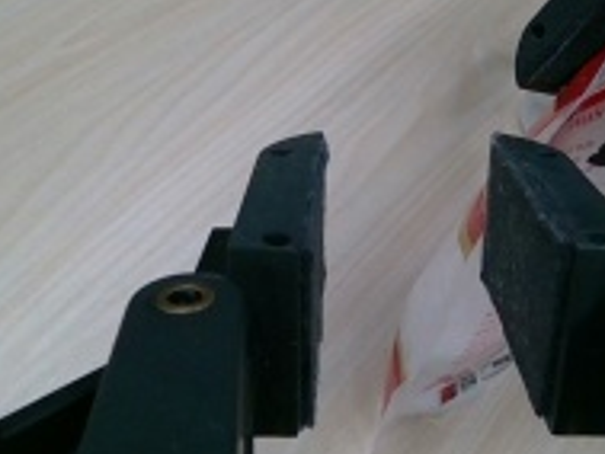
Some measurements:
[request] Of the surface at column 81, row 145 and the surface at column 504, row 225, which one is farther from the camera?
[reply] the surface at column 81, row 145
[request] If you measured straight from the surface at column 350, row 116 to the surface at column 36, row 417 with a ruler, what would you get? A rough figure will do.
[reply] 317 mm
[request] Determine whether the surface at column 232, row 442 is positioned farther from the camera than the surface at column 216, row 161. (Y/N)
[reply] N
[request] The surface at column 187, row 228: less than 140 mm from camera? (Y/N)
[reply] N
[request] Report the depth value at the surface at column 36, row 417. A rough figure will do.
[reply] 71 mm
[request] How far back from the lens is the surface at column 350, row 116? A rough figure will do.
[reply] 374 mm
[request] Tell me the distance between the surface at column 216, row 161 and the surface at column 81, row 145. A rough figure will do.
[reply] 65 mm
